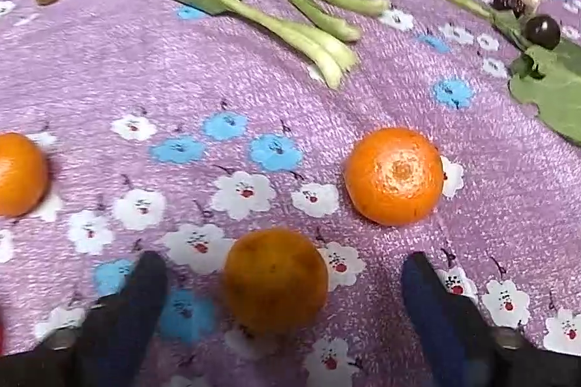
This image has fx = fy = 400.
Farther one, the purple cloth or the dull orange? Use a full sentence.
From the camera's viewpoint, the farther of the purple cloth and the dull orange is the purple cloth.

Does the dull orange have a width larger than 6.9 cm?
nope

